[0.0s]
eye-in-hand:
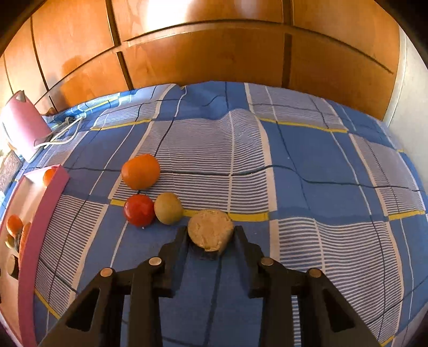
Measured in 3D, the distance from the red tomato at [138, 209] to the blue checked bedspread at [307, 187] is 6.5 inches.
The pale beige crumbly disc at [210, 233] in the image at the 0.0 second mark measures 1.2 inches across.
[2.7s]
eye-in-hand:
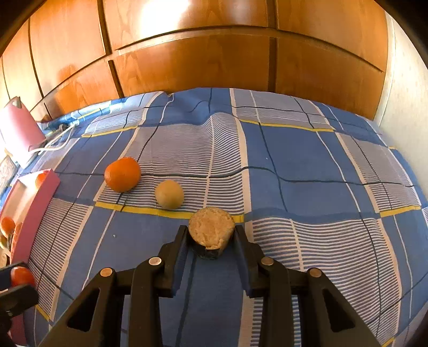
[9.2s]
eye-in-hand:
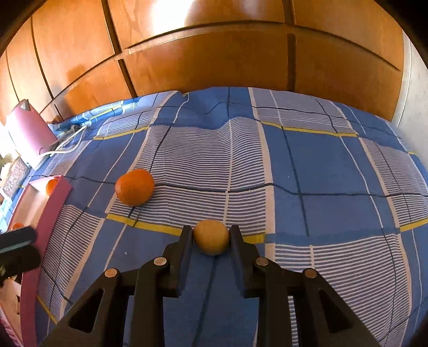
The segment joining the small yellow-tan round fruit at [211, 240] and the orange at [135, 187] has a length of 3.4 inches.
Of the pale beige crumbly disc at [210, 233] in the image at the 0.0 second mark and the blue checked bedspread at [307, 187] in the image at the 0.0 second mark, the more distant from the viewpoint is the blue checked bedspread.
